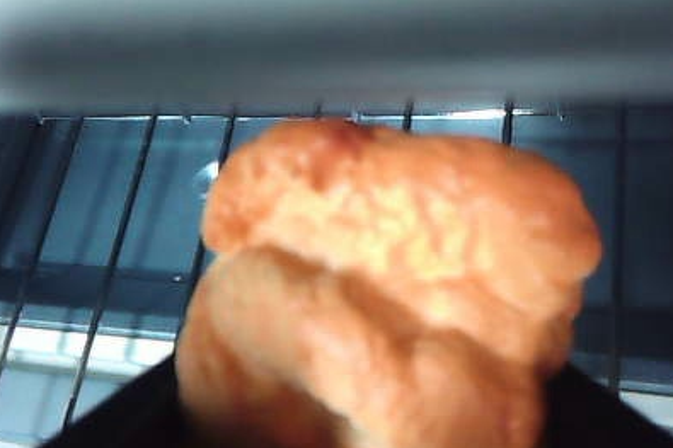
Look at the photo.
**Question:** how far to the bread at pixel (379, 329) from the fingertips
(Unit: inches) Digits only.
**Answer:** 1.5

